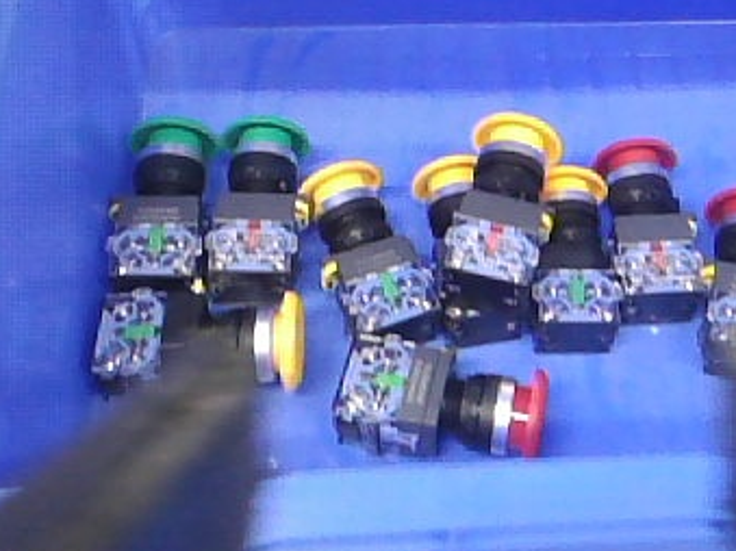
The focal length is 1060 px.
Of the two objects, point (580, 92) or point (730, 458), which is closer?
point (730, 458)

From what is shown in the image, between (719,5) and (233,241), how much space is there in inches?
11.04

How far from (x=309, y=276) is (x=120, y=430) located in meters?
0.366

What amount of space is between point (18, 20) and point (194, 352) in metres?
0.137

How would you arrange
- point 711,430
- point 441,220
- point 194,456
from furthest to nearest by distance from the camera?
point 441,220, point 711,430, point 194,456

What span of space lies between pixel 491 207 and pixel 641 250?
2.78 inches

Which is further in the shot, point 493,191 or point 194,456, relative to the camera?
point 493,191

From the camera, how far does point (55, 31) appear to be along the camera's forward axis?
0.392 metres

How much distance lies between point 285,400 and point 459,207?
0.105 meters

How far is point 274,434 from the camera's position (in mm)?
428

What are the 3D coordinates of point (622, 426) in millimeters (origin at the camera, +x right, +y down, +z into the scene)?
(101, 60, 425)

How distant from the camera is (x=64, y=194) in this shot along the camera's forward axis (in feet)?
1.319

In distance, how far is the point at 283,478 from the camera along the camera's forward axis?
0.824 feet

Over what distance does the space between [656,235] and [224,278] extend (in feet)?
0.586

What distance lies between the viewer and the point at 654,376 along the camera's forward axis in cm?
43.6

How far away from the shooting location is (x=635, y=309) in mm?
438

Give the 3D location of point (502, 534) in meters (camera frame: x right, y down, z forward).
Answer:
(0.031, 0.059, 0.253)

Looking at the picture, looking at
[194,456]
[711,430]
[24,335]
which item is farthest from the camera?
[711,430]

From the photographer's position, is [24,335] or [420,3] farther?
[420,3]

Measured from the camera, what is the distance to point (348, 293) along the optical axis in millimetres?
432

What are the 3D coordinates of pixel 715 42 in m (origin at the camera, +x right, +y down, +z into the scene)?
(0.180, -0.121, 0.531)

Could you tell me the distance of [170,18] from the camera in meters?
0.533

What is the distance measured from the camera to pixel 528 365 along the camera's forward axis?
44.0 cm
